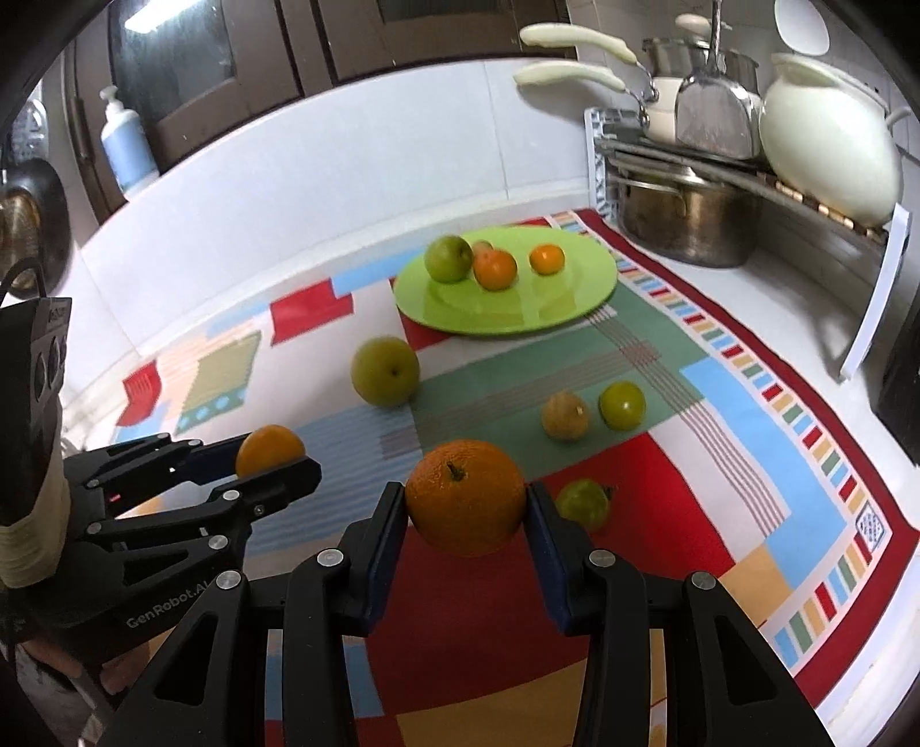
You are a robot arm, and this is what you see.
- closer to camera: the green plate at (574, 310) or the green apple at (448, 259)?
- the green plate
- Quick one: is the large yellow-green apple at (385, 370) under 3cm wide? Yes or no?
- no
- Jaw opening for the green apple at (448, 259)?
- about 4.9cm
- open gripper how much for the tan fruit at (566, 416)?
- about 2.8cm
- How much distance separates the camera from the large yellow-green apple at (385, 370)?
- about 22.3cm
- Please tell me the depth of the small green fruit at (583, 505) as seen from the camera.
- about 15.2cm
